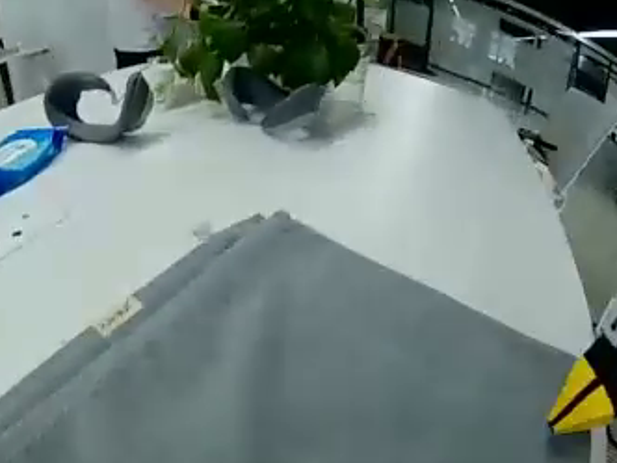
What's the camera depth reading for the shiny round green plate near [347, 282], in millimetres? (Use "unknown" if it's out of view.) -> unknown
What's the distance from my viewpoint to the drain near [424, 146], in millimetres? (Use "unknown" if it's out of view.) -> unknown
